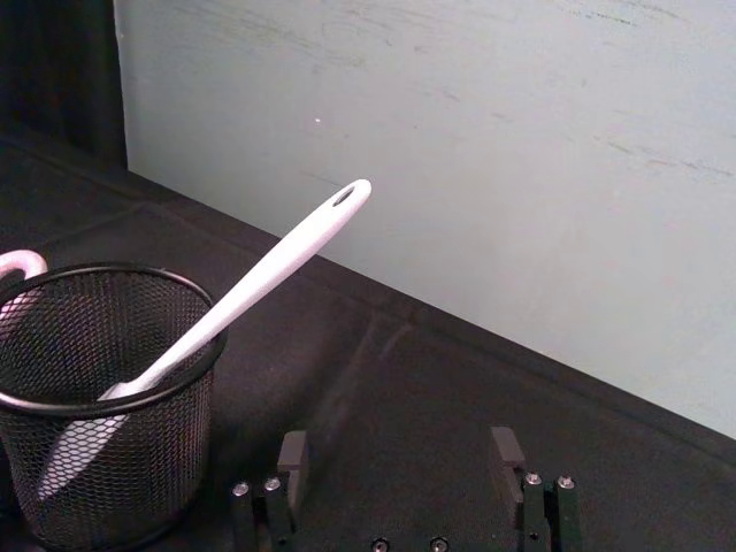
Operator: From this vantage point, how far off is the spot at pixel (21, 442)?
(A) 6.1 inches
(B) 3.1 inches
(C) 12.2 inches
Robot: A
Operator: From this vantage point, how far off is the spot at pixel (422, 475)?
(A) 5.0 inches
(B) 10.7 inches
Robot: B
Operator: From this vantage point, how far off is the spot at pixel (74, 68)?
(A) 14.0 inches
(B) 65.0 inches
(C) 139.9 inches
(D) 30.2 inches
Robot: D
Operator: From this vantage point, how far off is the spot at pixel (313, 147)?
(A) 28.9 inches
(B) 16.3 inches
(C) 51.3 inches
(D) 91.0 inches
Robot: A
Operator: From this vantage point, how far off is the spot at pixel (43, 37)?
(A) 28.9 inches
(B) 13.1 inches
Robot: A
